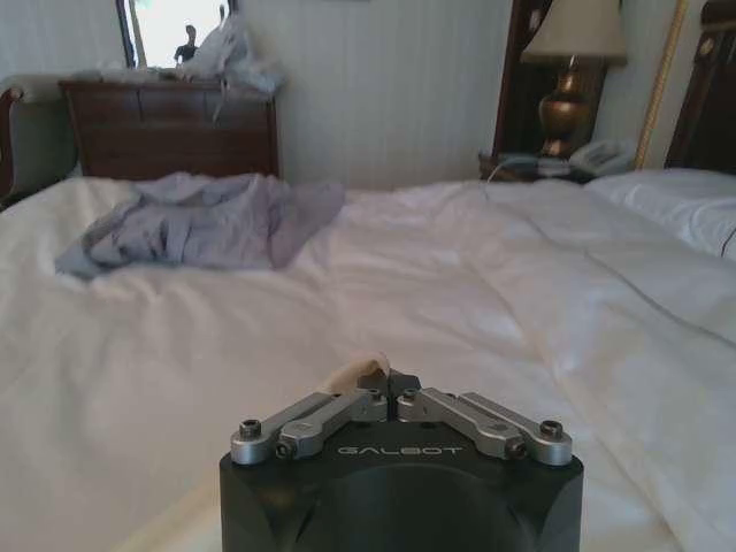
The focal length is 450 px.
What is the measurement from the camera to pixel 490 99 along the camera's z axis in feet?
10.496

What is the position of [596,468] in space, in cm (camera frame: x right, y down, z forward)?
(22.1, 17.9, 42.3)

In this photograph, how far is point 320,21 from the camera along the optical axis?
2.877 meters

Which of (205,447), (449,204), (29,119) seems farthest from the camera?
(29,119)

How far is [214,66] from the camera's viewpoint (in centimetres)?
252.6

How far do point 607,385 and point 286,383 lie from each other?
355 millimetres

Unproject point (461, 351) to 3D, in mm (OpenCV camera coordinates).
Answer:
(128, 93, 582)

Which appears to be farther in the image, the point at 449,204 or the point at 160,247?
the point at 449,204

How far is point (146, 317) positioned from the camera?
65.0 cm

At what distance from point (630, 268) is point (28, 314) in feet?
3.015

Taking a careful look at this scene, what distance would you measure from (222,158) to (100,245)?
205.7cm

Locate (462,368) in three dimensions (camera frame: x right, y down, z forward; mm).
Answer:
(122, 109, 549)

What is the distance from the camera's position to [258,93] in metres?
2.545

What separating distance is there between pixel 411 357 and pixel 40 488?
15.53 inches

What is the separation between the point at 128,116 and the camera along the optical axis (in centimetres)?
253.5

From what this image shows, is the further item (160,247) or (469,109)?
(469,109)

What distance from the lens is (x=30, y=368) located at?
525 millimetres

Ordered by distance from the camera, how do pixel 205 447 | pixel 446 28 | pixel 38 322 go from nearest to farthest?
pixel 205 447
pixel 38 322
pixel 446 28

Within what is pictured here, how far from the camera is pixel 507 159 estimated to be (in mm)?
2012

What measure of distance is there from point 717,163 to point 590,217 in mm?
857

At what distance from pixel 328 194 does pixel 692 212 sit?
37.19 inches

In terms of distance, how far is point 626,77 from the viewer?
6.356ft

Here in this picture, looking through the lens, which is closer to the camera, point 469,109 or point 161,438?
point 161,438
